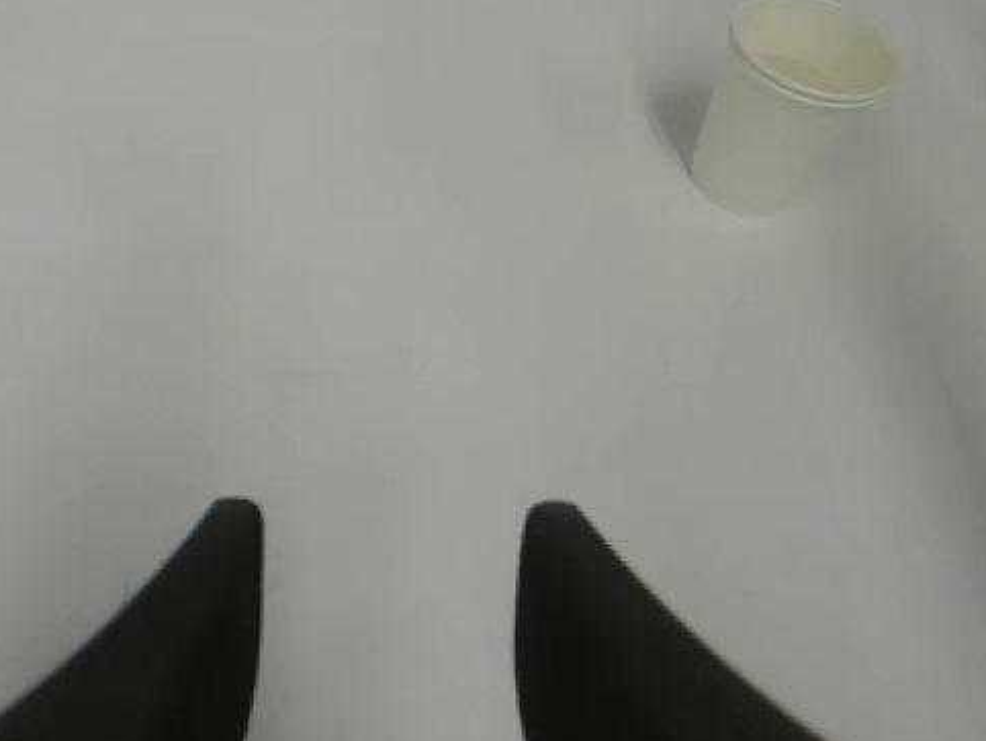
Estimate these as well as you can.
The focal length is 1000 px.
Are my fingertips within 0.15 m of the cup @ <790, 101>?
no

